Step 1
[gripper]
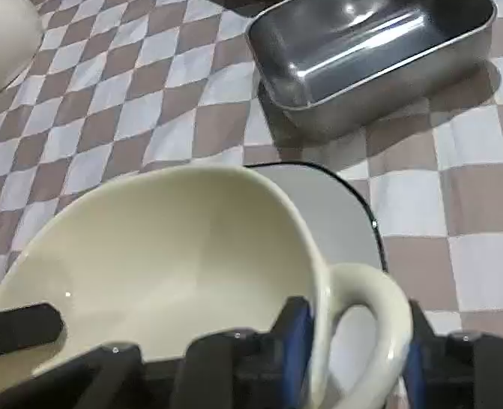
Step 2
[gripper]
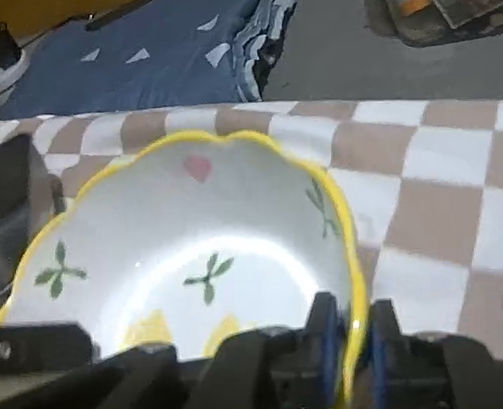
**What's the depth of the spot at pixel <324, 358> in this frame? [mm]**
About 95 mm.

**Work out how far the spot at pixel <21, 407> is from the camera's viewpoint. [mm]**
About 73 mm.

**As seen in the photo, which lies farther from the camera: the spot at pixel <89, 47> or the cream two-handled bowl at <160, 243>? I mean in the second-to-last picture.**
The spot at pixel <89, 47>.

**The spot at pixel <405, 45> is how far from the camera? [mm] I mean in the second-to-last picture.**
About 329 mm.

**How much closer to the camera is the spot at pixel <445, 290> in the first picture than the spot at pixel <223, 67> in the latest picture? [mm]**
394 mm.

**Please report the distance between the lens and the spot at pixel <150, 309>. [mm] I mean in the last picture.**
About 195 mm.

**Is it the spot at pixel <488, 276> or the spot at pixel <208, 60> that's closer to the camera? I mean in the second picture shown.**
The spot at pixel <488, 276>.

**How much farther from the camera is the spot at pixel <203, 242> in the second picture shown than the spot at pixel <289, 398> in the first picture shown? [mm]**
99 mm.

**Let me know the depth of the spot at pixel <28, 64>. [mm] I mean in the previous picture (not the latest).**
About 536 mm.

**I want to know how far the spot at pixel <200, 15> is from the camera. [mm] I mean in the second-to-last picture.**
About 447 mm.

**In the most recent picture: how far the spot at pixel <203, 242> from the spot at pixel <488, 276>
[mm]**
About 109 mm.

